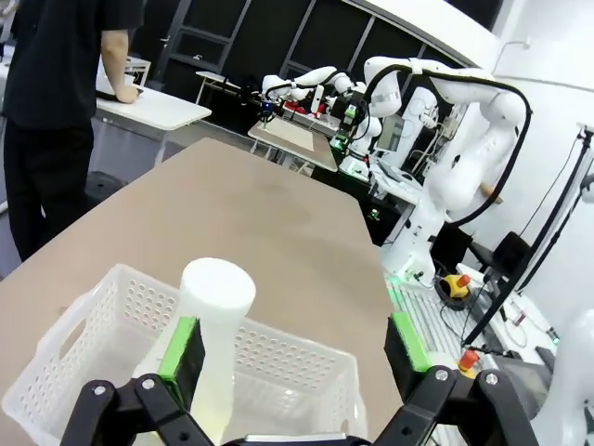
Q1. Is it the spot at pixel (185, 84) or the spot at pixel (220, 143) that's closer to the camera?
A1. The spot at pixel (220, 143)

Q2. I need to know: is the spot at pixel (376, 426) over 80 cm from the camera? True or false?
A2. False

Q3. Distance of the spot at pixel (45, 401) from the lens? A rough figure will do.
A3. 20 cm

